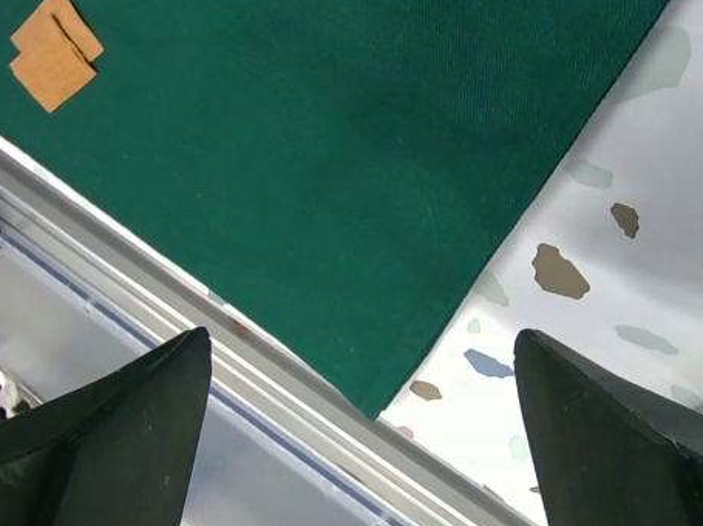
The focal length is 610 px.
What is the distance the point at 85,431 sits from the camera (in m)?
0.085

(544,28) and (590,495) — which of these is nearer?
(590,495)

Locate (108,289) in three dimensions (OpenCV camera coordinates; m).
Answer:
(-0.151, 0.016, 0.382)

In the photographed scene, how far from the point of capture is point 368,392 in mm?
262

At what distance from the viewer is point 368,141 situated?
0.570ft

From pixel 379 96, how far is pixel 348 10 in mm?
23

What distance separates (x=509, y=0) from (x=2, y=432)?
4.72 inches

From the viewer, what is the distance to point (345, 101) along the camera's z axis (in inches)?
6.66

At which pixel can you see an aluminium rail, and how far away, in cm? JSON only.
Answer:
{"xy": [288, 404], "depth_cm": 33.9}

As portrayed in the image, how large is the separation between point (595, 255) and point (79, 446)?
0.425 feet

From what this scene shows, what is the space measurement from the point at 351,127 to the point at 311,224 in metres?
0.050

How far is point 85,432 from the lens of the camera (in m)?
0.084

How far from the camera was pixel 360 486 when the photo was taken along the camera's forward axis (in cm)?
35.3

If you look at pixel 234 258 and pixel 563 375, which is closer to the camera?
pixel 563 375

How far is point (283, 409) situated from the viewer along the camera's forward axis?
0.346m

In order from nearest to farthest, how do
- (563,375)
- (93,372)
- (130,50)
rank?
(563,375) → (130,50) → (93,372)

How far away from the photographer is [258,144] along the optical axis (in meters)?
0.203

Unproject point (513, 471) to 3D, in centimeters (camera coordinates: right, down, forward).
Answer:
(6.8, 8.8, 25.2)
